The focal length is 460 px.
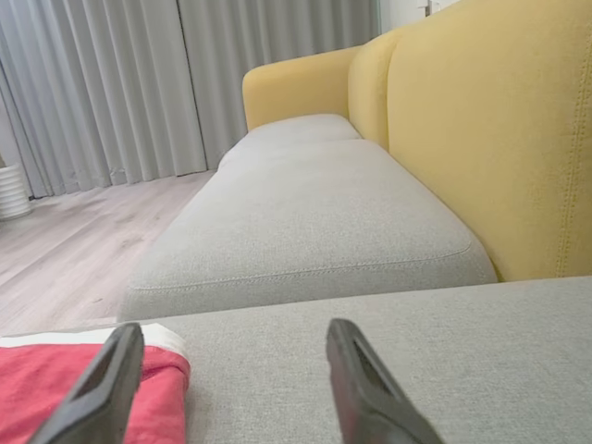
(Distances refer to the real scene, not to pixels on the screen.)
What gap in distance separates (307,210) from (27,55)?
12.298 ft

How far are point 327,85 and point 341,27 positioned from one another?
3.451ft

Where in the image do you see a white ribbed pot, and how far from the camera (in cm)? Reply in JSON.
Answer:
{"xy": [11, 191], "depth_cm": 311.0}

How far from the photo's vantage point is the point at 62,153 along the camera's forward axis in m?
3.79

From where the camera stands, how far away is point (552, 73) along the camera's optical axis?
56.5 centimetres

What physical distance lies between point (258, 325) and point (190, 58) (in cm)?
359.2

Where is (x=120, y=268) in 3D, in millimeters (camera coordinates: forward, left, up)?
(1770, 708, -182)

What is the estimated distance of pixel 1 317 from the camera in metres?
1.43

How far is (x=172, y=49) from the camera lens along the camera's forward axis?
3.63 m

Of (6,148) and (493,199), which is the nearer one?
(493,199)

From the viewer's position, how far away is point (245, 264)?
669 mm

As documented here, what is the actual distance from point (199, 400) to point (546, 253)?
0.48 m

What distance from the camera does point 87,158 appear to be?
381.0 centimetres

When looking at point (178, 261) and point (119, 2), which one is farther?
point (119, 2)

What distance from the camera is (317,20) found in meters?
3.64

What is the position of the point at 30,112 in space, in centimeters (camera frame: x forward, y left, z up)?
(369.5, 219.3, 92.4)

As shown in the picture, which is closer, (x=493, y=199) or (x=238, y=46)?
(x=493, y=199)

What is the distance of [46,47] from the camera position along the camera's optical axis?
11.741 feet
